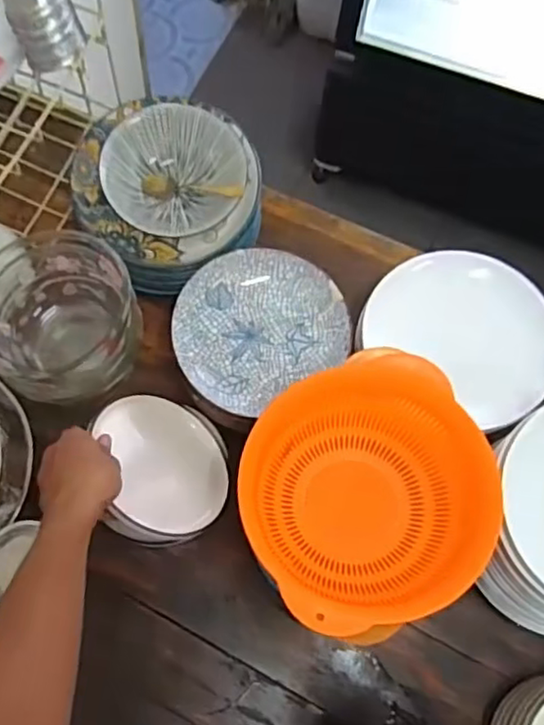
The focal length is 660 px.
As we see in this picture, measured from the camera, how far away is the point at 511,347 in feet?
2.404

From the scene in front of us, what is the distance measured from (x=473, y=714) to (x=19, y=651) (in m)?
0.504

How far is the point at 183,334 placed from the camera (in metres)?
0.749

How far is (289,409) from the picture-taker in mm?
628

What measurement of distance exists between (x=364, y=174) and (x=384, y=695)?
1309mm

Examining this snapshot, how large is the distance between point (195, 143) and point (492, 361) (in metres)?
0.431

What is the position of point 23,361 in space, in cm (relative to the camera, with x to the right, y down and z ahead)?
(-28.5, 0.4, 72.6)

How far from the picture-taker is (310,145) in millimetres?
1753

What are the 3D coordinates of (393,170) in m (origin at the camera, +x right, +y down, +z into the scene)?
(0.280, -0.446, 1.682)

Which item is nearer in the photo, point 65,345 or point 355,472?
point 355,472

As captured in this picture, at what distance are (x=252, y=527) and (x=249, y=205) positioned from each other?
0.408 metres

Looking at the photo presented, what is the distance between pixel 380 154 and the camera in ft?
5.483

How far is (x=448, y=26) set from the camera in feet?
4.764

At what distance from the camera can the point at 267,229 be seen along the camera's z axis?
2.865ft

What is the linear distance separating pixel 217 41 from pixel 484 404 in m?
1.645

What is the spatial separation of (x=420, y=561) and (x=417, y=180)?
1.217 m

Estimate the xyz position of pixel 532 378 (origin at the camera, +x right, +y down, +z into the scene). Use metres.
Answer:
(0.278, 0.026, 0.748)

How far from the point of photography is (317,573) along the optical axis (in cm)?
62.8

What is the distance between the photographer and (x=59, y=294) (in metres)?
0.798
